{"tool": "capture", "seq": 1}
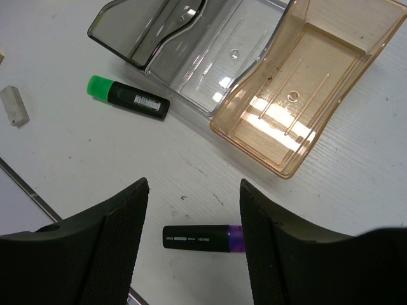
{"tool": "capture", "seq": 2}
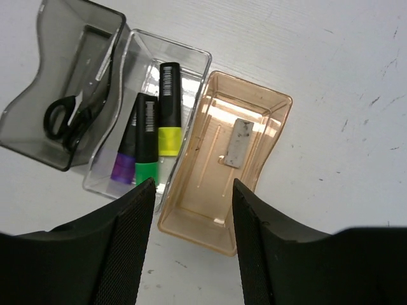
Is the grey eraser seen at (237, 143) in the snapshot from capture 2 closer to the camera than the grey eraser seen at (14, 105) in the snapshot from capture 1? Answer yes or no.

Yes.

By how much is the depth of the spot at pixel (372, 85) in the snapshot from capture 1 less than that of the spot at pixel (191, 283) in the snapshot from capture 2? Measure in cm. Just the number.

6.0

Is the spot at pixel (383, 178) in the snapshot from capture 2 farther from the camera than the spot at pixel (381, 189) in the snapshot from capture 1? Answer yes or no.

Yes.

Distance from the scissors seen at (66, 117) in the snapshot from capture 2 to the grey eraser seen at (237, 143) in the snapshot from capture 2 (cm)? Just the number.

19.7

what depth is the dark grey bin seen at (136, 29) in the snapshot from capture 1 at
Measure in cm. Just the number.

30.3

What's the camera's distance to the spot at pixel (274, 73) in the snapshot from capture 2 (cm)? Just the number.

28.9

